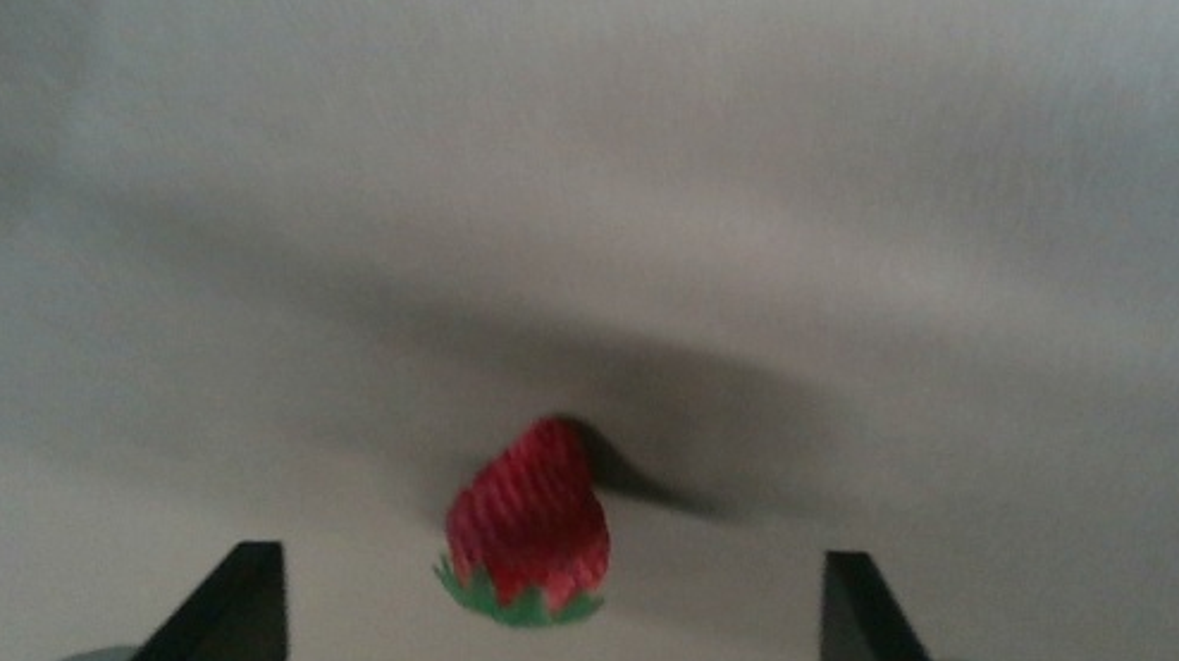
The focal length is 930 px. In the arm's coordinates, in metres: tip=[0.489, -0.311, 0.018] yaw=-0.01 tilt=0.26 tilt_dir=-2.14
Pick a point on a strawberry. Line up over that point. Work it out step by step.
Strawberry: pixel (528, 542)
Spot straight below the gripper: (557, 596)
Offset right in the image ≈ -0.005 m
Offset up in the image ≈ 0.010 m
Image right, in the arm's axes = (cos(yaw), sin(yaw)) = (cos(-0.01), sin(-0.01)) = (1.000, -0.010)
Image up, in the arm's axes = (-sin(yaw), cos(yaw)) = (0.010, 1.000)
Move = offset right · image right + offset up · image up = -0.005 · (1.000, -0.010) + 0.010 · (0.010, 1.000) = (-0.005, 0.010) m
Target = tip + move = (0.489, -0.311) + (-0.005, 0.010) = (0.484, -0.301) m
Distance to move = √((-0.005)² + 0.010²) = 0.011 m
Lined up to begin with (within 0.02 m)? 0.011 < 0.02, so yes
